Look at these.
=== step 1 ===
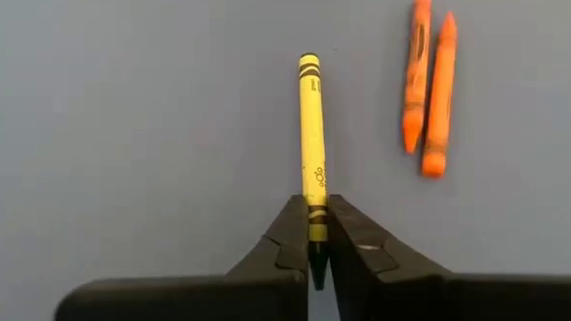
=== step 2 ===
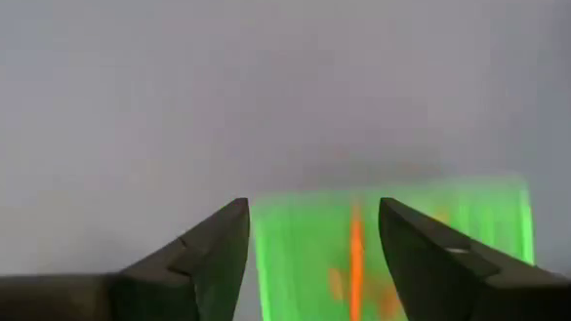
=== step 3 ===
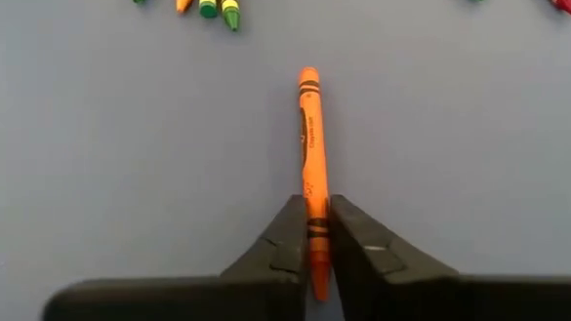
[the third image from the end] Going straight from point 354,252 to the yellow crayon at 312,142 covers 5 centimetres.
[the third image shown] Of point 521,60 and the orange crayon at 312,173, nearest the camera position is the orange crayon at 312,173.
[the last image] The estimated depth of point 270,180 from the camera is 11 centimetres.
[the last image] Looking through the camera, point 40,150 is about 11 centimetres away.
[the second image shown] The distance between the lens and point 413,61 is 23 centimetres.
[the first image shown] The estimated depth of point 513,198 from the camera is 14 centimetres.
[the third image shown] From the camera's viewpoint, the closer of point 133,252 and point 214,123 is point 133,252.
